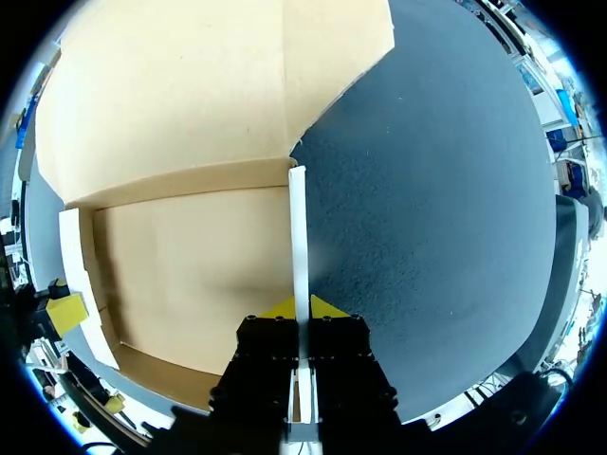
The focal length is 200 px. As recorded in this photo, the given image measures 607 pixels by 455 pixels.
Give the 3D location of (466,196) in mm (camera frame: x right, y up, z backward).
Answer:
(119, 23, -111)

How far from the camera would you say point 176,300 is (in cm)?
10.4

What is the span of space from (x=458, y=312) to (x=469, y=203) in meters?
0.088

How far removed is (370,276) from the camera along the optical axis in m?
0.113

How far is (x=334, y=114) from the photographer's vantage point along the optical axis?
10.6 centimetres

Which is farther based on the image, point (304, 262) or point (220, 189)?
point (220, 189)

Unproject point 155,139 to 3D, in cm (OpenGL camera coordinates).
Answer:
(-10.6, 6.2, -10.1)

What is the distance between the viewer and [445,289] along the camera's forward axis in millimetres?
115

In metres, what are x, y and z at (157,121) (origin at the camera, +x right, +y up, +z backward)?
(-0.107, 0.077, -0.099)

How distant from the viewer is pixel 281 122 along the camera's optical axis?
0.334ft

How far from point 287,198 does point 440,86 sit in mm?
157

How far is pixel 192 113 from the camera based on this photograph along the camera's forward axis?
3.96 inches

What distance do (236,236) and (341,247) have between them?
5.9 cm

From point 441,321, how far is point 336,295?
95 millimetres

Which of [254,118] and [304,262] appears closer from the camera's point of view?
[304,262]

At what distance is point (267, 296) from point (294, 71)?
13.9 cm

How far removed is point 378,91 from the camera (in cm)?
10.5

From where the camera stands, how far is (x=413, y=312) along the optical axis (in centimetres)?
11.6

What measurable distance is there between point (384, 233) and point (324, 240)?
0.036 m

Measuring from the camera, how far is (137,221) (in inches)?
4.06
